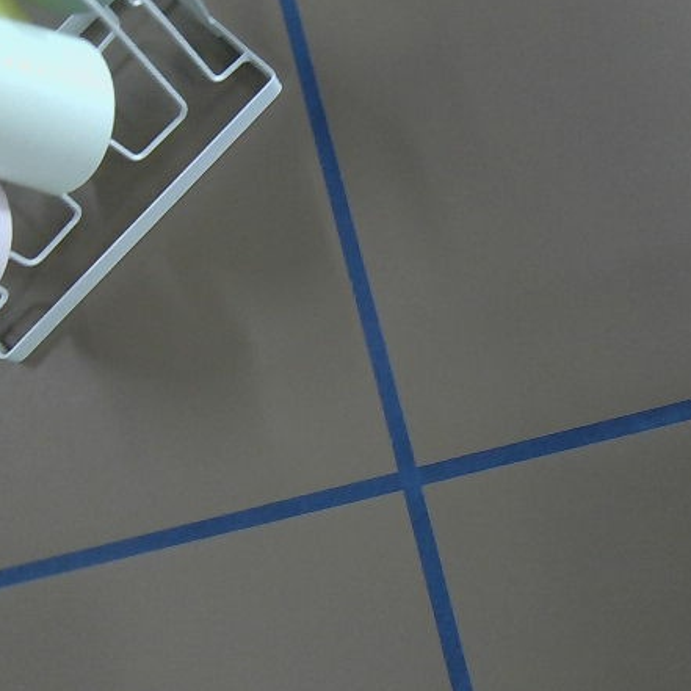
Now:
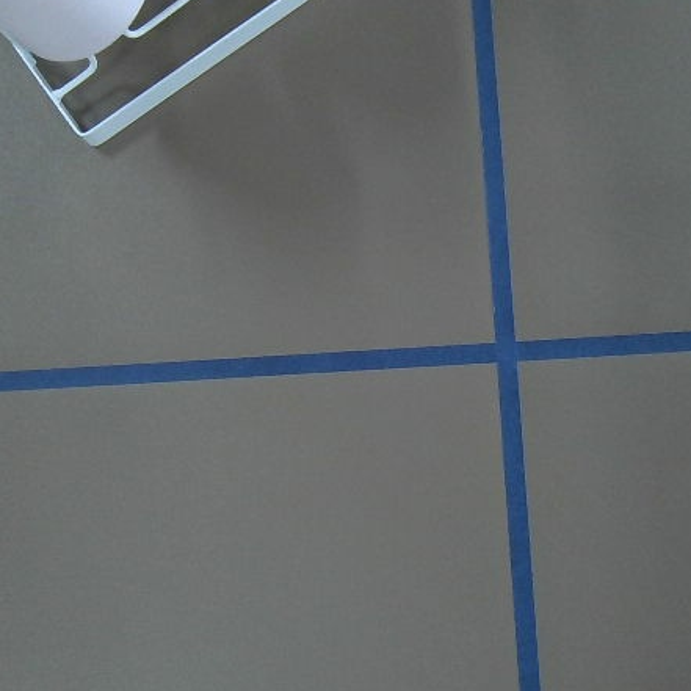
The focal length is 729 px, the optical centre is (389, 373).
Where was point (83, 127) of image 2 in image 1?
[8, 347]
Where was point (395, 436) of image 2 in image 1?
[321, 578]
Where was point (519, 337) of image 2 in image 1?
[419, 462]
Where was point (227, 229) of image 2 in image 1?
[142, 413]
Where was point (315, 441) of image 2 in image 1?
[249, 596]
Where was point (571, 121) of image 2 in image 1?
[431, 254]
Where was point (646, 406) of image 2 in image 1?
[550, 507]
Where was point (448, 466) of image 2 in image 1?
[375, 598]
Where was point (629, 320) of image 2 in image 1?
[518, 427]
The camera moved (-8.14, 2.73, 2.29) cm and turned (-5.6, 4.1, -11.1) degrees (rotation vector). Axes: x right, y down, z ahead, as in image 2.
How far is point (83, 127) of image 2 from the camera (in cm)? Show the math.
In image 1: (8, 347)
Lens distortion: small
With the camera's turn undone = (8, 347) rotated by (5.6, -4.1, 11.1) degrees = (-47, 191)
Parallax in x = -47 - 83 = -130 px
Pixels from centre = -47 - 389 = -436 px
Depth = (focal length * move right - pixels from centre * move ahead) / parallax = (729 * (-8.14) - (-436) * 2.29) / (-130) = (-5934.06 - (-998.44)) / (-130) = -4935.62 / (-130) = 38.0 cm
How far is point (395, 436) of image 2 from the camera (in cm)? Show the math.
In image 1: (321, 578)
Lens distortion: small
With the camera's turn undone = (321, 578) rotated by (5.6, -4.1, 11.1) degrees = (239, 484)
Parallax in x = 239 - 395 = -156 px
Pixels from centre = 239 - 389 = -150 px
Depth = (focal length * move right - pixels from centre * move ahead) / parallax = (729 * (-8.14) - (-150) * 2.29) / (-156) = (-5934.06 - (-343.5)) / (-156) = -5590.56 / (-156) = 35.8 cm
